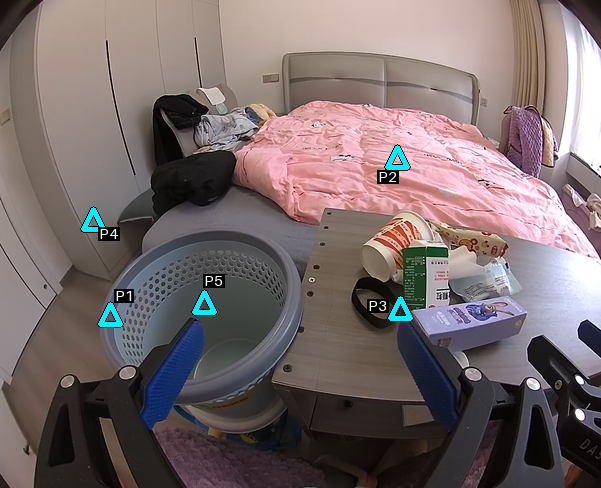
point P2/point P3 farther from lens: point P2
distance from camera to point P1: 23.4 cm
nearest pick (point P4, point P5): point P5
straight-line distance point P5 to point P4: 118.8 cm
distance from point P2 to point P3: 82.2 cm
